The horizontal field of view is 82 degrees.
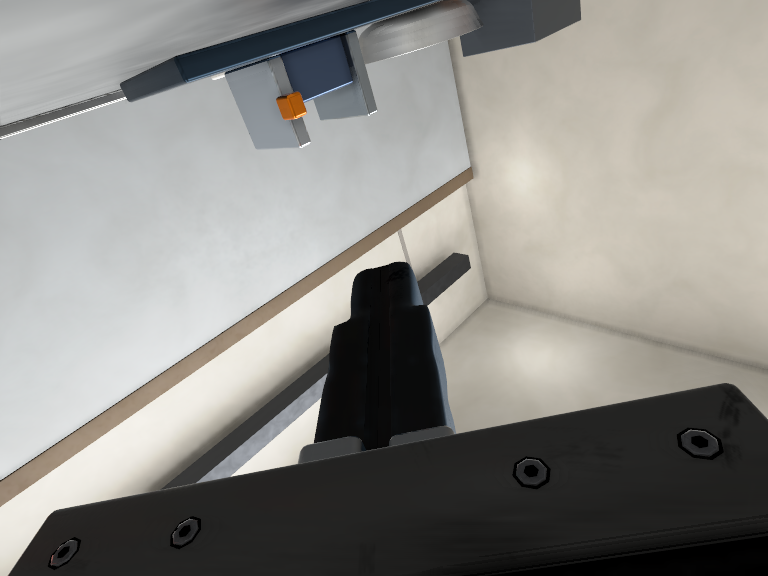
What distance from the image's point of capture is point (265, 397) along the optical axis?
224.2cm

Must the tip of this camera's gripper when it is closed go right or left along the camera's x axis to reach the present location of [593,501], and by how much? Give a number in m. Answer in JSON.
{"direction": "right", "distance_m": 0.023}

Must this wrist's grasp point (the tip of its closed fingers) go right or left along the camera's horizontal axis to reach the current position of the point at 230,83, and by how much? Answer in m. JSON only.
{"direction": "left", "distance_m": 0.103}

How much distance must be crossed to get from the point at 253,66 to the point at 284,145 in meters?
0.05

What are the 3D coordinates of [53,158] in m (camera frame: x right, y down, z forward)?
(-1.049, -0.411, 1.417)

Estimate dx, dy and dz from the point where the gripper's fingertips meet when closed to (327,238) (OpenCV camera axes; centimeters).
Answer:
(-28.1, -24.5, 204.8)

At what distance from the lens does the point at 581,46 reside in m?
2.06

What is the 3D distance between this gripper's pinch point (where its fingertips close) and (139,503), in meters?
0.10

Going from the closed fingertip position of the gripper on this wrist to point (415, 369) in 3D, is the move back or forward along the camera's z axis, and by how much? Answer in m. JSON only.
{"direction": "back", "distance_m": 0.054}

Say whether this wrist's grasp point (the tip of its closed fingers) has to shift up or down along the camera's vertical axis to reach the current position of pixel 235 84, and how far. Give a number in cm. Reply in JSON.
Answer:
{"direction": "up", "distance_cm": 13.4}

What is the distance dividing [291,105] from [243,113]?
3.02 inches

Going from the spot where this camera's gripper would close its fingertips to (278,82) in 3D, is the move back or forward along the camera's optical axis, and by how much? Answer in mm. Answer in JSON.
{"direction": "forward", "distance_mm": 107}

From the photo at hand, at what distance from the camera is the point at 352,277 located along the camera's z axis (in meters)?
2.48

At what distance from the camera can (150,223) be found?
1.65 m

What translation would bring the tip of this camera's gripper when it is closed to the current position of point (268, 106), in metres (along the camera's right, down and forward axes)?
(-0.074, -0.114, 0.125)

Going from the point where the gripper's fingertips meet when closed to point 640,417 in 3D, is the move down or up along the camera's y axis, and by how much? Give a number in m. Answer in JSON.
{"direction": "down", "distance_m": 0.017}

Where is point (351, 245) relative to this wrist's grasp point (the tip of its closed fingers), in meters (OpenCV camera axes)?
(-0.170, -0.221, 2.161)

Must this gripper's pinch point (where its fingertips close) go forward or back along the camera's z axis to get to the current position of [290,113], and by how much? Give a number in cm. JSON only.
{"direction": "forward", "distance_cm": 9.5}

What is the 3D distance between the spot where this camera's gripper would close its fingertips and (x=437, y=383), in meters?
0.06

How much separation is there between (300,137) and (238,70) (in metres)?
0.06
